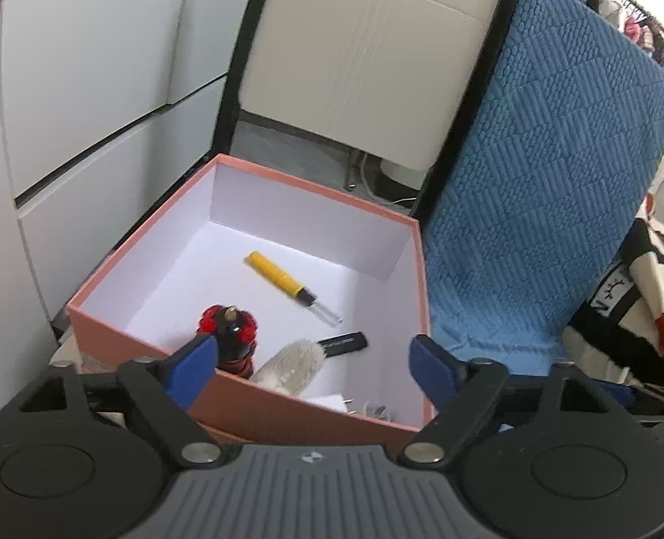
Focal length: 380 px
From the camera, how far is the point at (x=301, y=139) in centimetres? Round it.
approximately 193 cm

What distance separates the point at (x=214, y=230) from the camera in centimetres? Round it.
approximately 58 cm

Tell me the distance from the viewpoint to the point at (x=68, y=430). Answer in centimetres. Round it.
approximately 6 cm

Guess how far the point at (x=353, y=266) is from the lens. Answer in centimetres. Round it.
approximately 61 cm

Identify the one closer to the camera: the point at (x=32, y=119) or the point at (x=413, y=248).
the point at (x=32, y=119)

